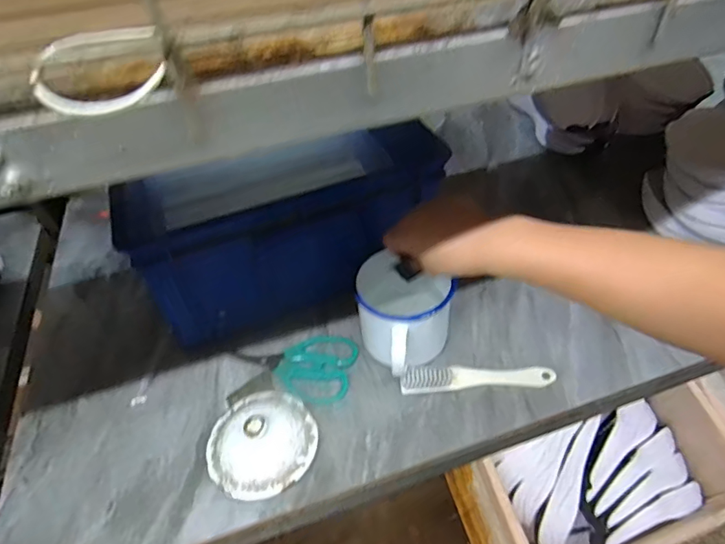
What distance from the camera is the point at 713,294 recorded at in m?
0.29

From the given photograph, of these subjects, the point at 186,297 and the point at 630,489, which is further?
the point at 630,489

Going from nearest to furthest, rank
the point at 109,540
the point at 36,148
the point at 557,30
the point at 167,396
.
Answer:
the point at 36,148, the point at 557,30, the point at 109,540, the point at 167,396

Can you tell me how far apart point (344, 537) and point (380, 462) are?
99.8cm

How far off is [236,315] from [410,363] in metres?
0.21

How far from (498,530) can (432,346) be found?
1.739 ft

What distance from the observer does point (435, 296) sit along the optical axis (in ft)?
1.81

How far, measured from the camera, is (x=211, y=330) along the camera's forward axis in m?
0.56

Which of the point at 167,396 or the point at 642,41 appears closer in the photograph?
the point at 642,41

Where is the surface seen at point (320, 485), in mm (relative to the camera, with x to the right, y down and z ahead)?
(-38, 200, 452)

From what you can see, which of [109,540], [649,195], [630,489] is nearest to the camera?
[109,540]

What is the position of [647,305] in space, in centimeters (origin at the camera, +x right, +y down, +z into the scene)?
(19.7, 2.3, 32.2)

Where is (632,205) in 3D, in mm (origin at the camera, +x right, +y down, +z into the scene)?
(394, -97, 679)

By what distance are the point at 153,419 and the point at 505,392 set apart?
37.0 cm

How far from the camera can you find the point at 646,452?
0.94 metres

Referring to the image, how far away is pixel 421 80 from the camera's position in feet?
0.63

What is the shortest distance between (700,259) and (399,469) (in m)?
0.31

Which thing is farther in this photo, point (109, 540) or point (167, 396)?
point (167, 396)

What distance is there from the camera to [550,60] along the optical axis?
0.20 m

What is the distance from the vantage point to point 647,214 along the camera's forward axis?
0.66 meters

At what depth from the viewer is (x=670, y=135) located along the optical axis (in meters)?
0.64

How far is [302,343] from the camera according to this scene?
21.98 inches

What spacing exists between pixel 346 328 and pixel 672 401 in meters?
0.77
